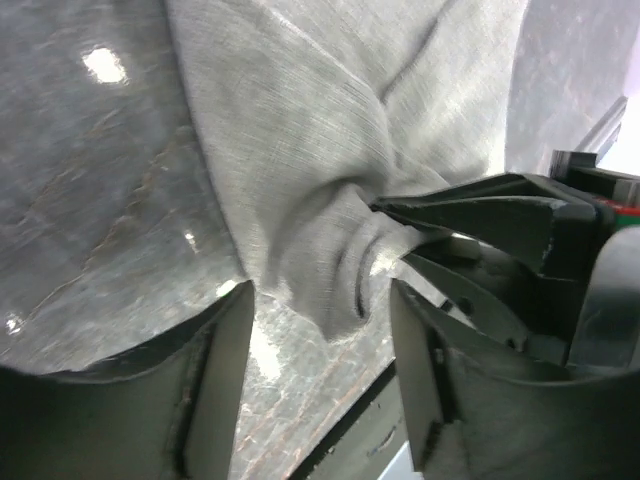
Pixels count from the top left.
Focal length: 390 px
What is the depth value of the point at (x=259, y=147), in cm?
Approximately 15.7cm.
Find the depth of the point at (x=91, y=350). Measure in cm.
Maybe 13.9cm.
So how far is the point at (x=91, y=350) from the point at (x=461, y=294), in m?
It comes to 0.143m.
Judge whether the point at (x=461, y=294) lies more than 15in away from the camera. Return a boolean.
false
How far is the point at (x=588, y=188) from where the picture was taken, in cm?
Close to 15.9cm.
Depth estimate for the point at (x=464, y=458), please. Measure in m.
Looks like 0.071m.
